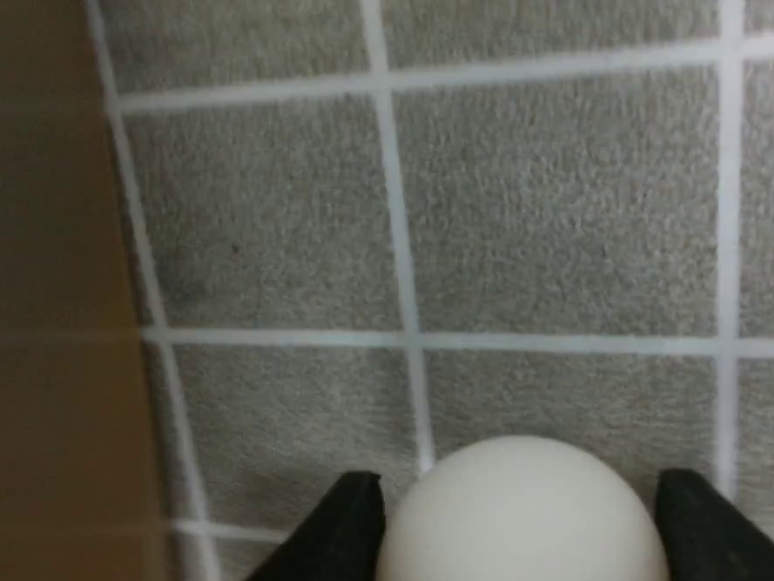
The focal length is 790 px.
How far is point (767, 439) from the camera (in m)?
0.11
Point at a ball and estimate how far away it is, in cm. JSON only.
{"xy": [522, 547], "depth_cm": 9.1}
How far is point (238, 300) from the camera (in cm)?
13.4
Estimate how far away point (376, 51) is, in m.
0.11
